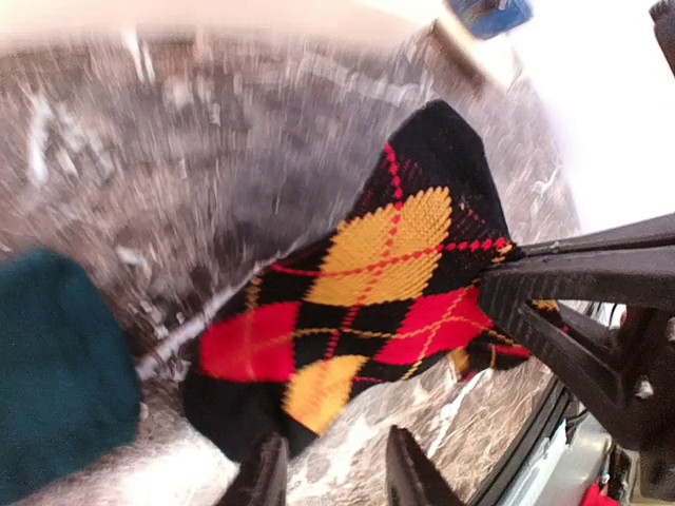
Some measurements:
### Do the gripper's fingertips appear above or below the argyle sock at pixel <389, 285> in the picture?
below

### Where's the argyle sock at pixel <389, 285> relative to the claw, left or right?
right

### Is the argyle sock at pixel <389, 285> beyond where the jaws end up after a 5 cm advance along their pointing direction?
no

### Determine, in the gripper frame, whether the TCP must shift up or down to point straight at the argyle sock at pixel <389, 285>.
up

